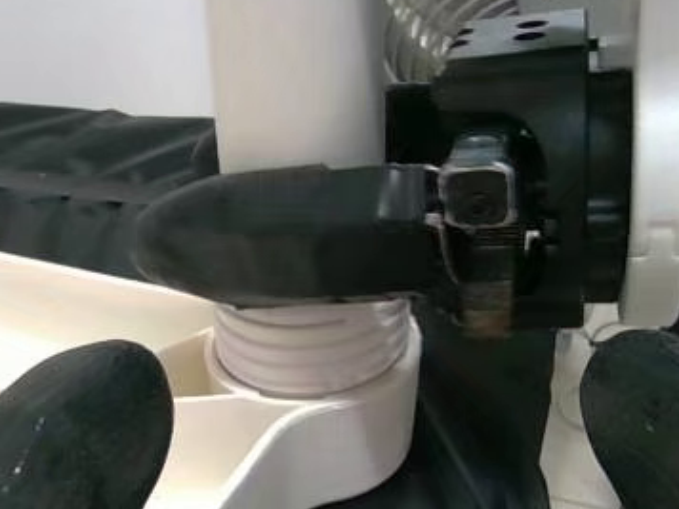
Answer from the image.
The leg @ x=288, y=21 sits 5.6 inches from the camera.
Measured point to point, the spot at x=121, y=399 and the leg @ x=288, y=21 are 3.3 inches apart.
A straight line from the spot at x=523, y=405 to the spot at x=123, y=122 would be 11.1 inches long.
